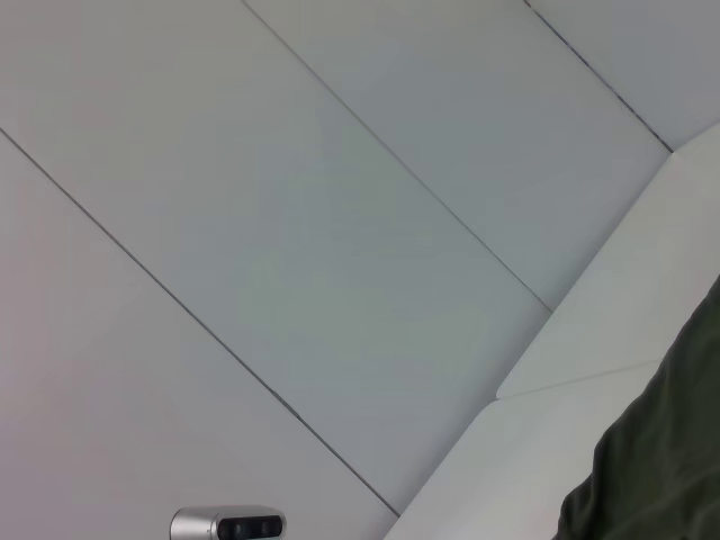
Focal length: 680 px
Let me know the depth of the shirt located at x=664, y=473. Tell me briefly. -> The shirt located at x=664, y=473 lies at roughly 49.8 cm from the camera.
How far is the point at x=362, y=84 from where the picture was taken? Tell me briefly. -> In camera coordinates, the point at x=362, y=84 has a depth of 106.9 cm.
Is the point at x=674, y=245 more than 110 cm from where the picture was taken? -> no
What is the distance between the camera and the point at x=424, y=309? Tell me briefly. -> In this image, the depth of the point at x=424, y=309 is roughly 100.2 cm.
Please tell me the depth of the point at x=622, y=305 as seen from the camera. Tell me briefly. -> The point at x=622, y=305 lies at roughly 83.6 cm from the camera.
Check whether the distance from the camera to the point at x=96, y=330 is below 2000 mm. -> yes
